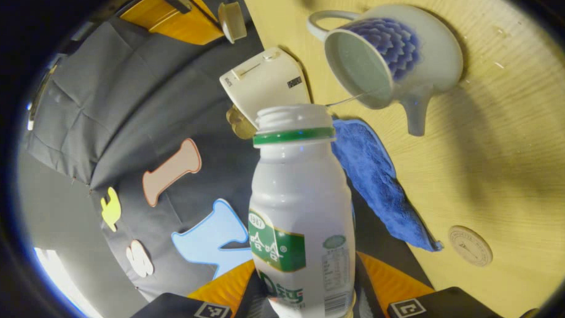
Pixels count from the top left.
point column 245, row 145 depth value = 0.605m
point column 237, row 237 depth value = 0.551m
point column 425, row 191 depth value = 0.246m
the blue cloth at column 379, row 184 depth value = 0.358m
